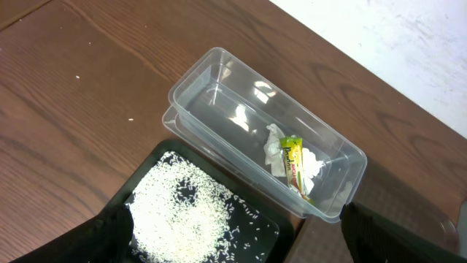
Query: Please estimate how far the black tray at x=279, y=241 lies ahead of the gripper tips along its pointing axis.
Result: 215 mm
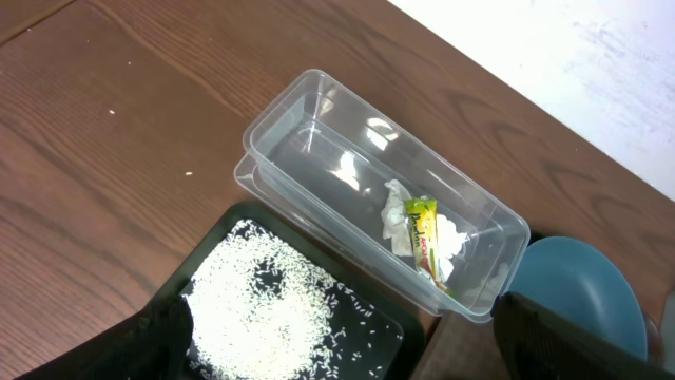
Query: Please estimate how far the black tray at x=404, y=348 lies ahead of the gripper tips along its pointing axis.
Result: 215 mm
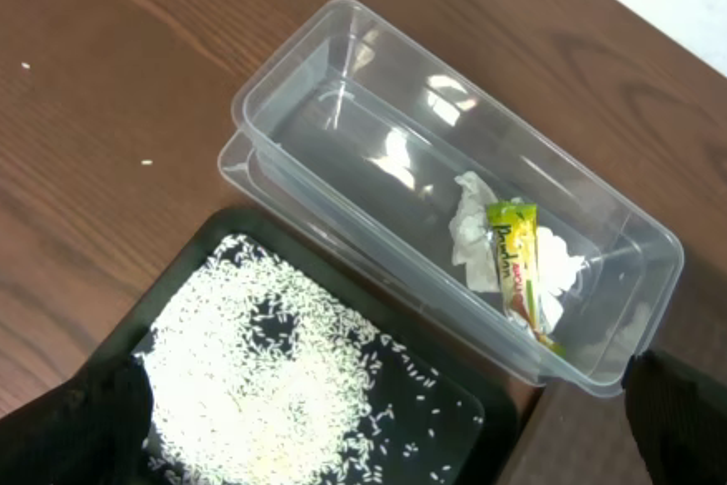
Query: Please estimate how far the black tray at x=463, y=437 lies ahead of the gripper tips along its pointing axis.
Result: 214 mm
